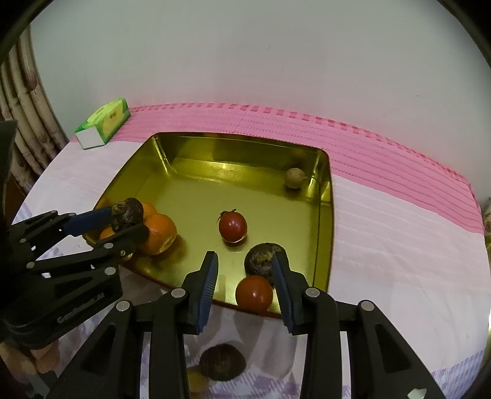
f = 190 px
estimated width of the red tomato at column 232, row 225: 1.0 inches.
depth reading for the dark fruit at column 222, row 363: 4.2 inches.
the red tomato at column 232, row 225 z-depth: 6.8 inches.
